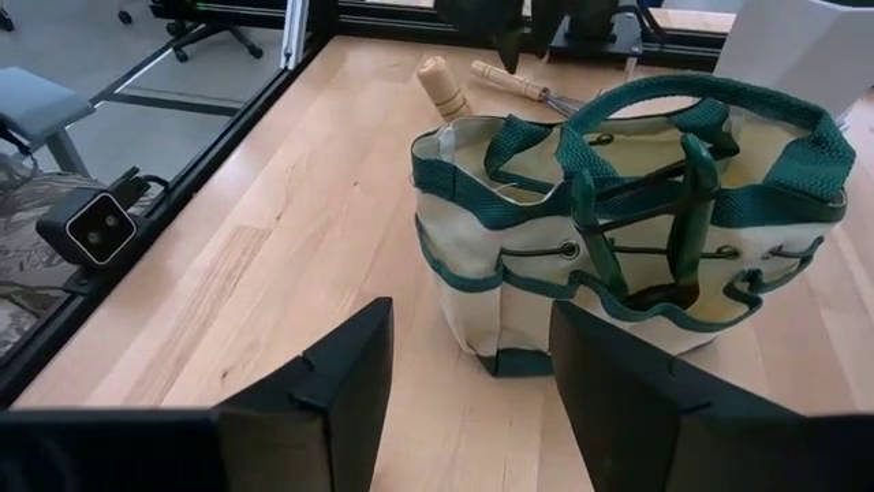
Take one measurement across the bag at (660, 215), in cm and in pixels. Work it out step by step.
Real size ≈ 18.6 cm
Opposite edges: (431, 266), (847, 175)
Apparent size = √((847 − 431)² + (266 − 175)²) = 426 px
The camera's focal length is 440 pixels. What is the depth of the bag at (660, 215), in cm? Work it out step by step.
Distance = focal length × real size / apparent size = 440 × 18.6 / 426 = 19.2 cm
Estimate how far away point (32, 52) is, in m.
2.431
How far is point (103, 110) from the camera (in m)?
2.046
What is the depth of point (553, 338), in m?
0.103
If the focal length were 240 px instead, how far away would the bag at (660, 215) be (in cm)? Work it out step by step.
Distance = focal length × real size / apparent size = 240 × 18.6 / 426 = 10.5 cm
